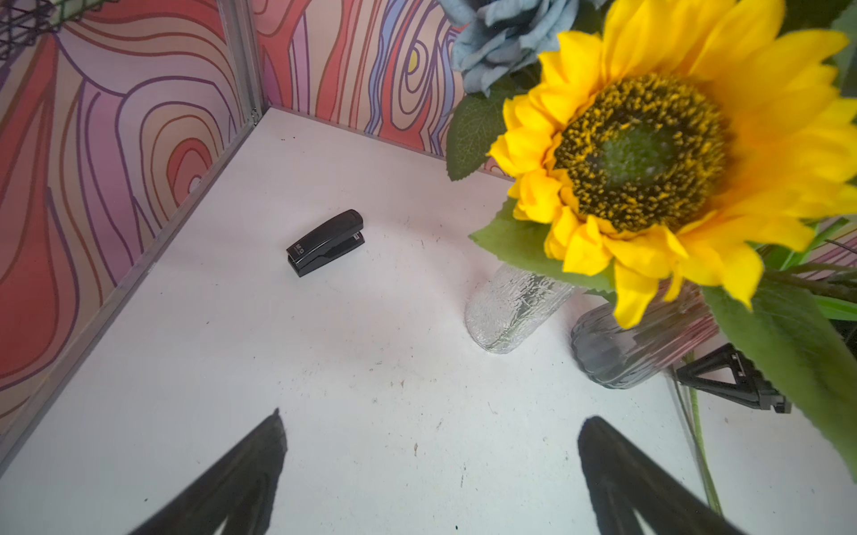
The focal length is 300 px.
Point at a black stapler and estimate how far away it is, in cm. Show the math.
Pixel: (334, 238)
Edge pixels: (289, 261), (363, 222)
Apparent size = √((363 - 289)² + (261 - 222)²) = 84 px
Physical size ≈ 10.1 cm
Distance from the camera = focal length × physical size / apparent size = 300 × 10.1 / 84 = 36.1 cm
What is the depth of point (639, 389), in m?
0.422
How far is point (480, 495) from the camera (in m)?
0.307
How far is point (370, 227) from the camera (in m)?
0.457
